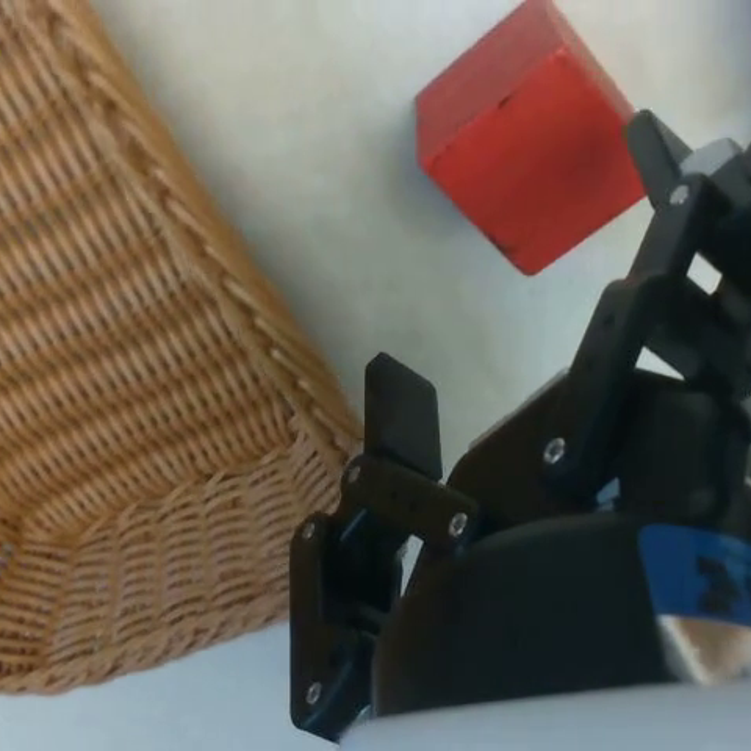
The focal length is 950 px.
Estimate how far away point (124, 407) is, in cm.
35.8
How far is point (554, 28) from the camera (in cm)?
24.5
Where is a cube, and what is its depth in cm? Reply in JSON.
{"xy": [528, 136], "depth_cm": 24.9}
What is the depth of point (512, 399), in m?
0.370
